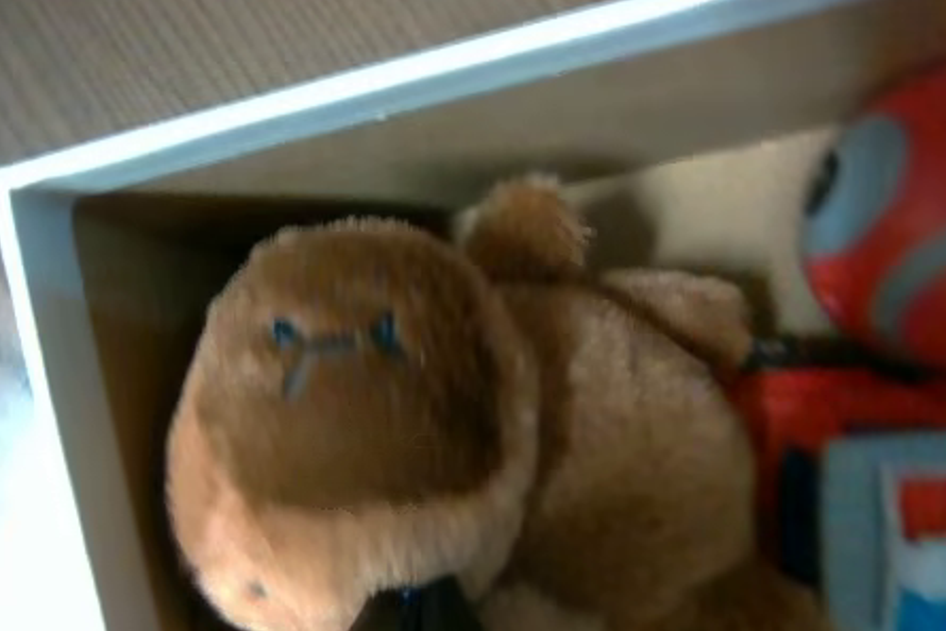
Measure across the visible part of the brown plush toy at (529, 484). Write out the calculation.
Physical size ≈ 9.5 cm
Edges: (186, 557), (745, 439)
Apparent size = √((745 − 186)² + (557 − 439)²) = 571 px
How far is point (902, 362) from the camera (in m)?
0.134
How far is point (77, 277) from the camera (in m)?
0.096
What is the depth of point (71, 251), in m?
0.096
